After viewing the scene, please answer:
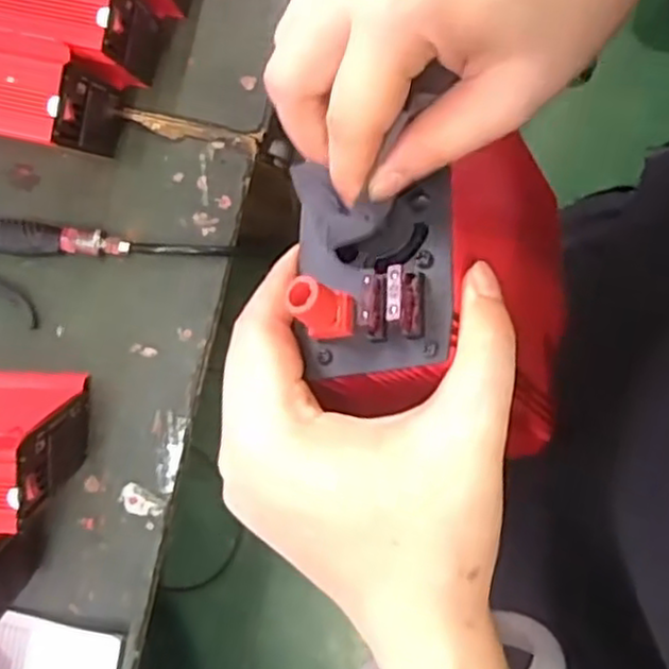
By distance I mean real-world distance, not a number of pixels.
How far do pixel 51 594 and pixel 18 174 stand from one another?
33.5 centimetres

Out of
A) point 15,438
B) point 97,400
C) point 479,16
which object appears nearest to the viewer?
point 479,16

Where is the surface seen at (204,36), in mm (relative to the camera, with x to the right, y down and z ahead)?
(-114, -262, 627)

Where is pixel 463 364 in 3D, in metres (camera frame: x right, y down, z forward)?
(0.040, 0.008, 0.241)

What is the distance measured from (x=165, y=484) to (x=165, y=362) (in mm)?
95

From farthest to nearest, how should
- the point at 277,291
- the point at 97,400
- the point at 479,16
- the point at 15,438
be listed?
the point at 97,400
the point at 15,438
the point at 277,291
the point at 479,16

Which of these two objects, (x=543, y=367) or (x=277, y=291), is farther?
(x=543, y=367)

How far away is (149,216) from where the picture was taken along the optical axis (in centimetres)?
60.4

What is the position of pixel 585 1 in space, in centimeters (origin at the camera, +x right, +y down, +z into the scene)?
(7.1, -9.5, 20.9)

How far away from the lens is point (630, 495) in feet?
0.80

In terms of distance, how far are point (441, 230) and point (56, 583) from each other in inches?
18.49

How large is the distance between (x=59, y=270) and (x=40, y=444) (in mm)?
165

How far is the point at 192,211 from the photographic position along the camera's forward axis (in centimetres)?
60.9

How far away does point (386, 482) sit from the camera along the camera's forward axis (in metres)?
0.24

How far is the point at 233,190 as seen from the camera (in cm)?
61.6

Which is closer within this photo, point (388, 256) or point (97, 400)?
point (388, 256)

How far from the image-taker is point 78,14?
0.47 m

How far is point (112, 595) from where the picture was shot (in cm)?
58.9

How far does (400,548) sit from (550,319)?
15.8 cm

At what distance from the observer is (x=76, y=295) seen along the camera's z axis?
1.965 ft

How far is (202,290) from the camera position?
0.61m

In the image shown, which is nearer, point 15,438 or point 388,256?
point 388,256

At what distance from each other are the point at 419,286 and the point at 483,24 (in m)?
0.09
